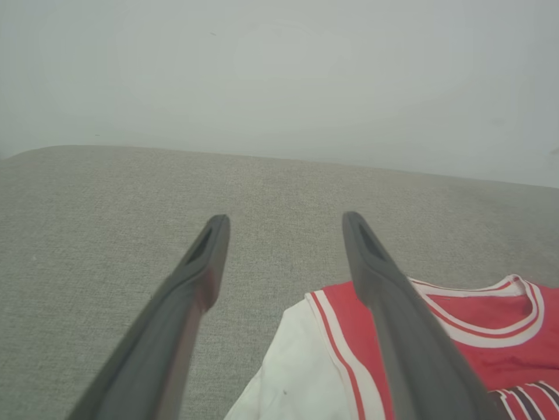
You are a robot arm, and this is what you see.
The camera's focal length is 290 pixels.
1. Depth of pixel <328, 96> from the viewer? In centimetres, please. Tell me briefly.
Its depth is about 59.8 cm.
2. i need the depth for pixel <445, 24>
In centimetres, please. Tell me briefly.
It's 51.0 cm away.
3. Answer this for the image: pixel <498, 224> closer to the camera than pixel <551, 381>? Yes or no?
no
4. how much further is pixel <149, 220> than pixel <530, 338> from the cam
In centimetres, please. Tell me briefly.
Around 9.9 cm deeper.
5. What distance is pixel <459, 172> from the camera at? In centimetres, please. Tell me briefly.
Somewhere near 70.6 cm.
